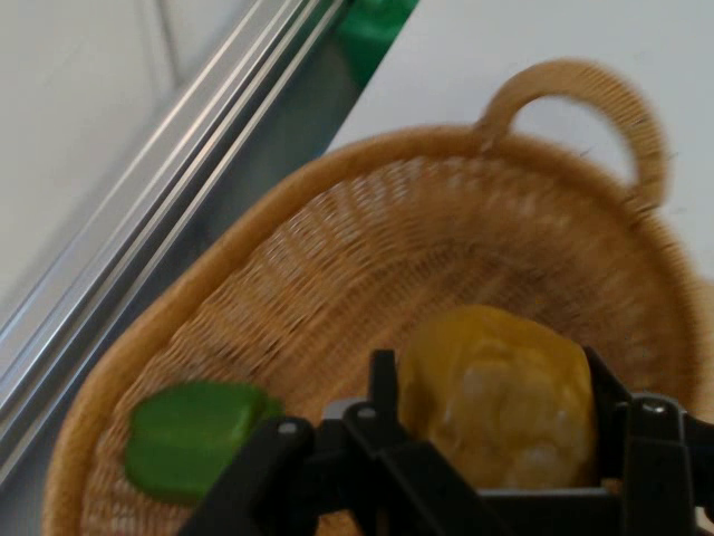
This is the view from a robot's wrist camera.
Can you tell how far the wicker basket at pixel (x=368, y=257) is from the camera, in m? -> The depth is 0.444 metres.
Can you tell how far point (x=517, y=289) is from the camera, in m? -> The depth is 0.418 metres.
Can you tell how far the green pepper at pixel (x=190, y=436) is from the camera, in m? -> The depth is 0.364 metres.
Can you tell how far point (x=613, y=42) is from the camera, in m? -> The depth is 0.536 metres.
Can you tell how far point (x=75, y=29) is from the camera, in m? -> The depth is 0.464 metres.
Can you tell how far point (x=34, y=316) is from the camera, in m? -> The depth is 0.474 metres.
